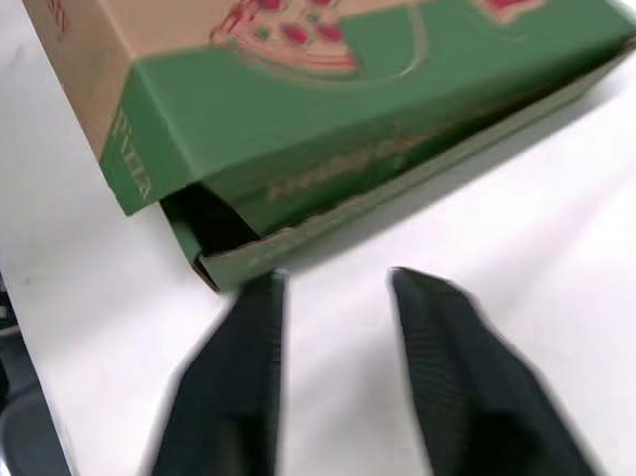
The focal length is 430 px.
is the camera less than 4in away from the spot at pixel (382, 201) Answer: no
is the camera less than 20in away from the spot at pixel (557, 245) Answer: yes
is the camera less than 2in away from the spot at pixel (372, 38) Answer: no
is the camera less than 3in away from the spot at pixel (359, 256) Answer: no
